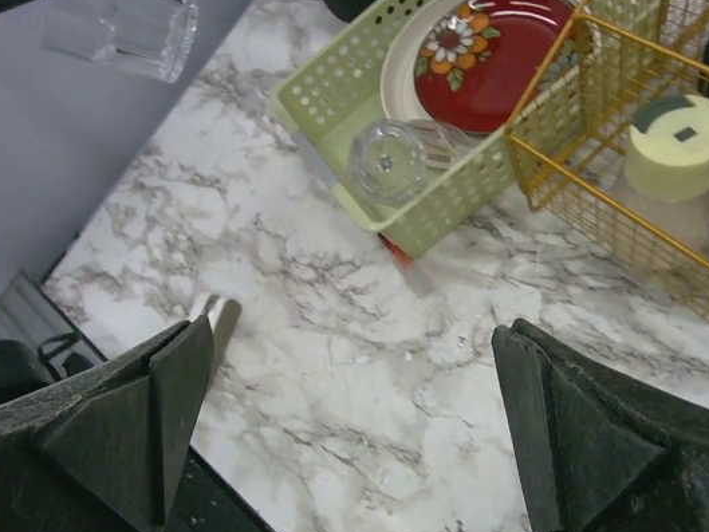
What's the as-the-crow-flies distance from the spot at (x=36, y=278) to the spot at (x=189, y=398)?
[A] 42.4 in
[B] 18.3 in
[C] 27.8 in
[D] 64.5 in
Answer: C
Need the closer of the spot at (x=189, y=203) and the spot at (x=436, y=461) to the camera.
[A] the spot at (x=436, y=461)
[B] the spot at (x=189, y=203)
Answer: A
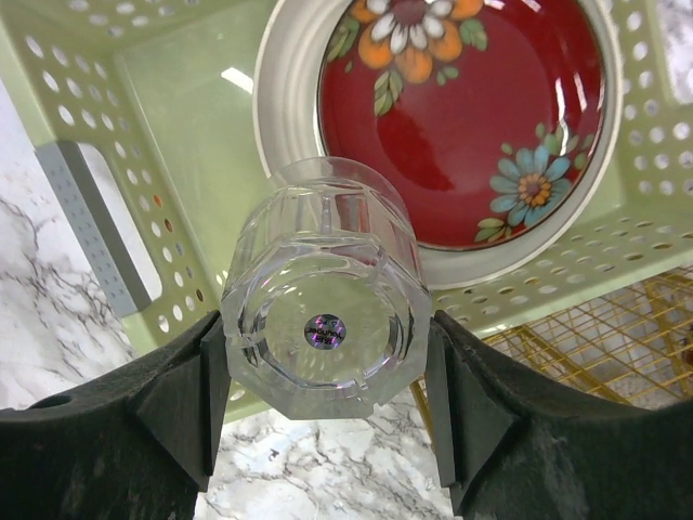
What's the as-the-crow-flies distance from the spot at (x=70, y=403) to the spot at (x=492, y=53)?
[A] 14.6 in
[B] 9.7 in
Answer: B
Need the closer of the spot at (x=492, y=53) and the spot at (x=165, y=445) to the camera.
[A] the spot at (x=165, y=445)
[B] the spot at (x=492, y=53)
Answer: A
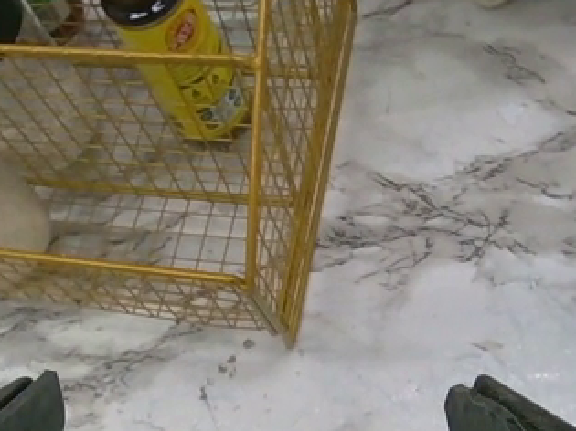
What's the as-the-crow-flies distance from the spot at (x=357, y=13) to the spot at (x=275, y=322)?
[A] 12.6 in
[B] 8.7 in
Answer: B
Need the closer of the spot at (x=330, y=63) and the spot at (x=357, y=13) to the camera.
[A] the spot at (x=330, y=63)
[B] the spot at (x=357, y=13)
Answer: A
